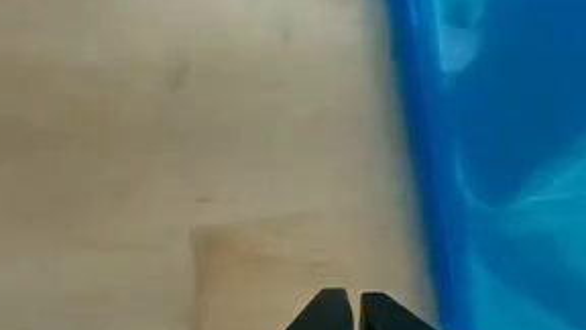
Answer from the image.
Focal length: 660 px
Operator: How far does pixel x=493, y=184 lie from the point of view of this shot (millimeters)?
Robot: Maybe 169 millimeters.
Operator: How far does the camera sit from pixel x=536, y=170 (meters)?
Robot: About 0.174 meters from the camera.
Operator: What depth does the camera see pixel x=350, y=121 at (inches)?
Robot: 6.0 inches.
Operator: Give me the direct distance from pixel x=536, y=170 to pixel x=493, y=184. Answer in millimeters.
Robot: Estimated: 14 millimeters.
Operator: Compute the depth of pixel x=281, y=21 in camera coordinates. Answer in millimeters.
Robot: 143 millimeters from the camera.
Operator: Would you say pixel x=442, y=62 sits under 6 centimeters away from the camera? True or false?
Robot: False
